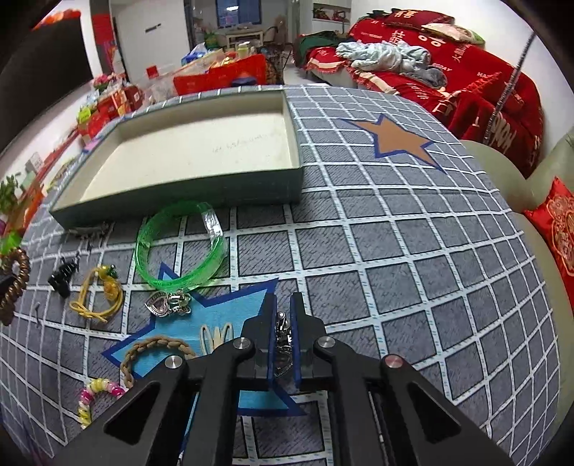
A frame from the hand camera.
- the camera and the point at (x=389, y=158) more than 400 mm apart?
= no
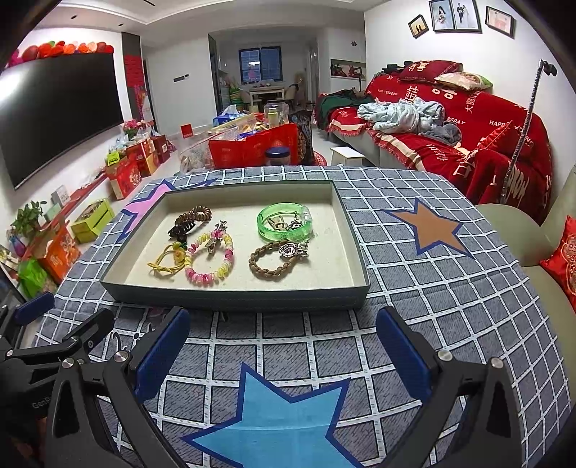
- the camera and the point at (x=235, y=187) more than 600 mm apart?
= no
